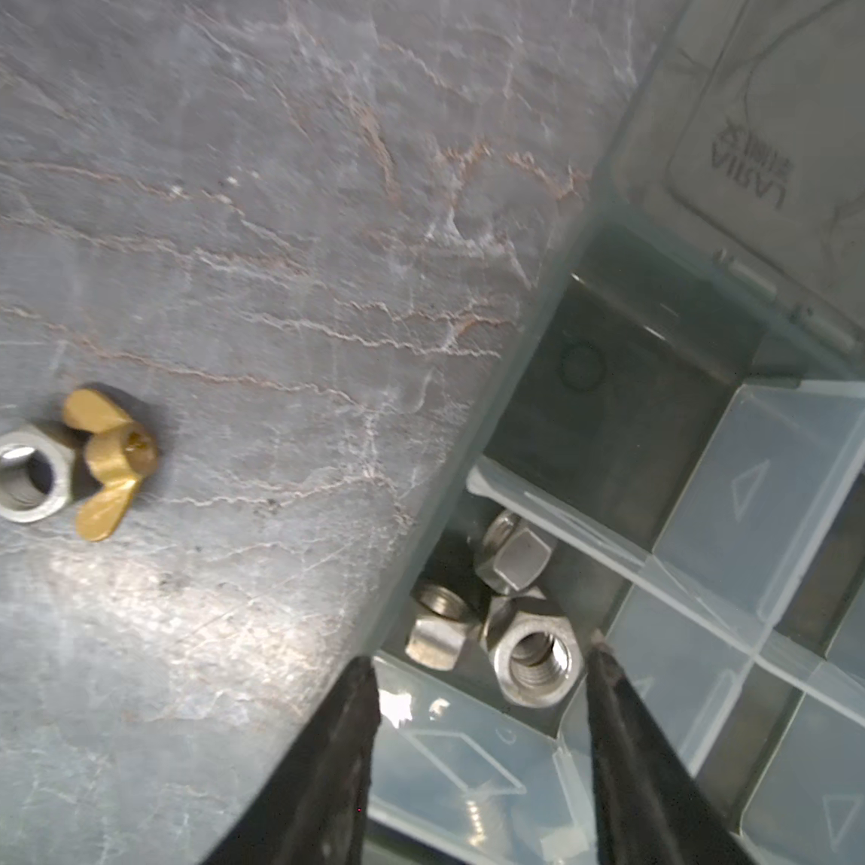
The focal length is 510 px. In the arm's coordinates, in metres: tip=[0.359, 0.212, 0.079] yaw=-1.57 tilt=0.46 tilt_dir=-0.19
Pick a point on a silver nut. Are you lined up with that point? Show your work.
Silver nut: at (24, 473)
Going straight down, the gripper lands at: (464, 572)
Offset right in the picture ≈ -0.127 m
Offset up in the picture ≈ 0.029 m
Picture right, in the arm's axes = (cos(yaw), sin(yaw)) = (cos(-1.57), sin(-1.57)) = (0.001, -1.000)
Picture up, in the arm's axes = (-sin(yaw), cos(yaw)) = (1.000, 0.001)
Move = offset right * picture right + offset up * picture up = -0.127 * (0.001, -1.000) + 0.029 * (1.000, 0.001) = (0.029, 0.127) m
Target = tip + move = (0.359, 0.212) + (0.029, 0.127) = (0.388, 0.339) m
Length of the move = sqrt(0.029^2 + 0.127^2) = 0.130 m
Lined up (within 0.02 m)? 0.130 >= 0.02, so no
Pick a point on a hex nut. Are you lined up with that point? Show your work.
Hex nut: at (531, 642)
Going straight down, the gripper lands at: (464, 572)
Offset right in the picture ≈ 0.019 m
Offset up in the picture ≈ -0.016 m
Picture right, in the arm's axes = (cos(yaw), sin(yaw)) = (cos(-1.57), sin(-1.57)) = (0.001, -1.000)
Picture up, in the arm's axes = (-sin(yaw), cos(yaw)) = (1.000, 0.001)
Move = offset right * picture right + offset up * picture up = 0.019 * (0.001, -1.000) + (-0.016) * (1.000, 0.001) = (-0.016, -0.019) m
Target = tip + move = (0.359, 0.212) + (-0.016, -0.019) = (0.343, 0.193) m
Length of the move = sqrt((-0.016)^2 + (-0.019)^2) = 0.025 m
Lined up (within 0.02 m)? 0.025 >= 0.02, so no
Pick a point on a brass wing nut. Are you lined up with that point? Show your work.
Brass wing nut: at (120, 454)
Going straight down, the gripper lands at: (464, 572)
Offset right in the picture ≈ -0.095 m
Offset up in the picture ≈ 0.036 m
Picture right, in the arm's axes = (cos(yaw), sin(yaw)) = (cos(-1.57), sin(-1.57)) = (0.001, -1.000)
Picture up, in the arm's axes = (-sin(yaw), cos(yaw)) = (1.000, 0.001)
Move = offset right * picture right + offset up * picture up = -0.095 * (0.001, -1.000) + 0.036 * (1.000, 0.001) = (0.036, 0.095) m
Target = tip + move = (0.359, 0.212) + (0.036, 0.095) = (0.395, 0.307) m
Length of the move = sqrt(0.036^2 + 0.095^2) = 0.102 m
Lined up (within 0.02 m)? 0.102 >= 0.02, so no
